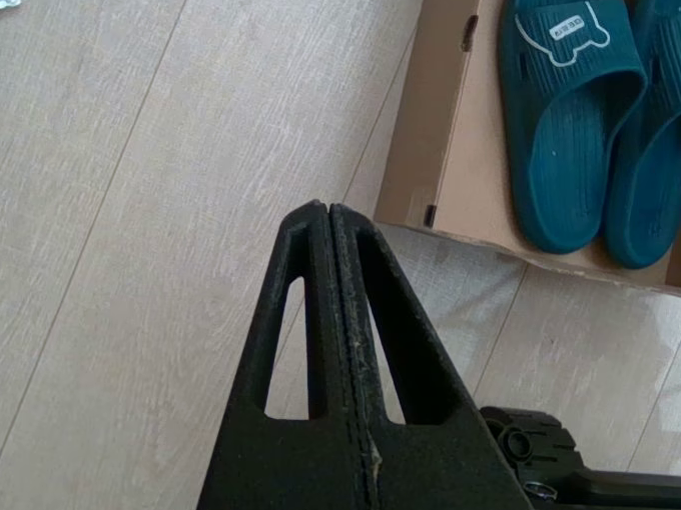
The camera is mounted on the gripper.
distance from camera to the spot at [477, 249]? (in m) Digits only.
0.699
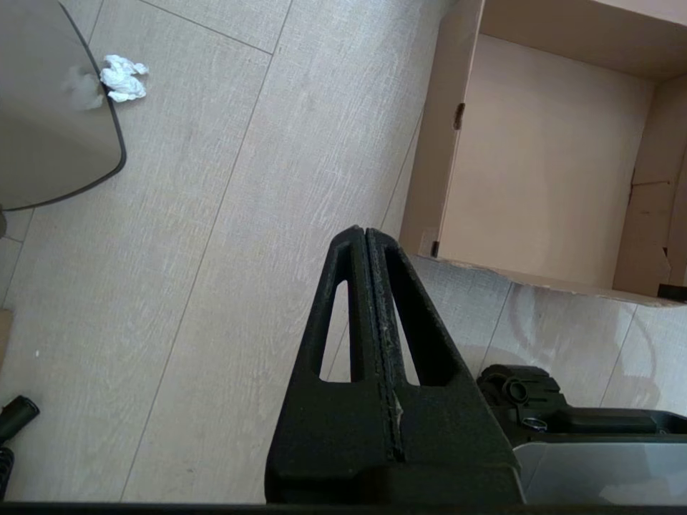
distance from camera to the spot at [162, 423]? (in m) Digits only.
0.613
